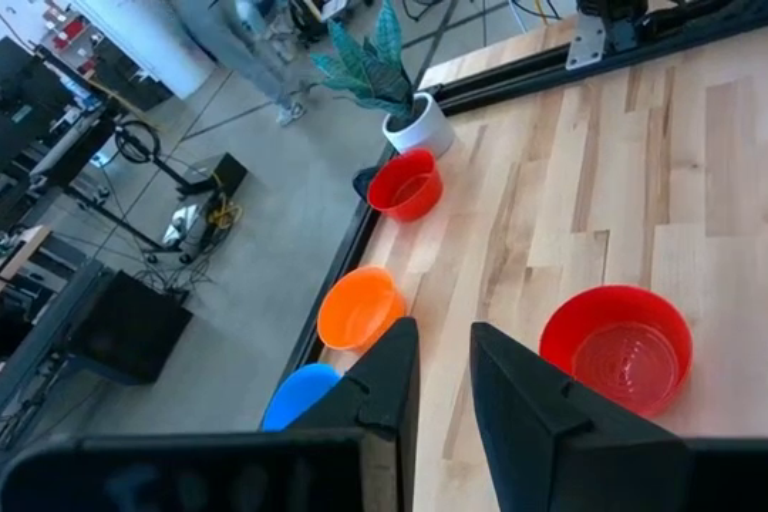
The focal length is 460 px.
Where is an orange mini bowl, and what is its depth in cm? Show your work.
Location: (361, 310)
Edges: (324, 342), (391, 278)
Span in the image = √((391 − 324)² + (342 − 278)²) = 93 px
Real span ≈ 11.7 cm
Distance from the camera = focal length × real span ÷ span in the image = 460 × 11.7 ÷ 93 = 57.9 cm
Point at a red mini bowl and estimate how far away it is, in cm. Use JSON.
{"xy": [617, 336], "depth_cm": 42.1}
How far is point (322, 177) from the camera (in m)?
2.948
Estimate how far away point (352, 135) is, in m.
3.055
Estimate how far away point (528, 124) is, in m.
0.673
